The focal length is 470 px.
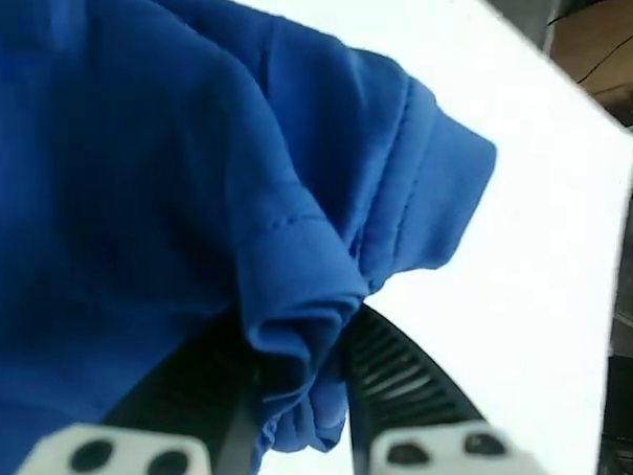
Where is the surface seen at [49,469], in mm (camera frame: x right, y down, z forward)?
(-39, 34, 69)

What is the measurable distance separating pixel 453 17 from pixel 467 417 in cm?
24.0

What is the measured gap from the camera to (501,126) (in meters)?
0.276

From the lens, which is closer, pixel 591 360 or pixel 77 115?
pixel 77 115

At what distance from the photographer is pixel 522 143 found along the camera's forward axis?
0.285 metres

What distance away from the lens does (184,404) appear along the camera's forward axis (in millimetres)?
88

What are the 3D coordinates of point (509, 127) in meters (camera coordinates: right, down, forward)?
(0.115, -0.066, 0.279)

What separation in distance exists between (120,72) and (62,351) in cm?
8.0

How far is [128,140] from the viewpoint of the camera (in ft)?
0.437

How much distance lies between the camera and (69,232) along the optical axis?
139 mm

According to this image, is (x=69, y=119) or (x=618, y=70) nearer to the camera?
(x=69, y=119)

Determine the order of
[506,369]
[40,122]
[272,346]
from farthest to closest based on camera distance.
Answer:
[506,369]
[40,122]
[272,346]

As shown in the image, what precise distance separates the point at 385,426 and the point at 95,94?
114 mm

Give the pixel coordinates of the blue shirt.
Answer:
[161,172]

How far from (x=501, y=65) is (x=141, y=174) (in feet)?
0.760

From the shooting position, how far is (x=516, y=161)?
28.1cm

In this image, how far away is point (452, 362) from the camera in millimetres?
248

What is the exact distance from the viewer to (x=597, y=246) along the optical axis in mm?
318
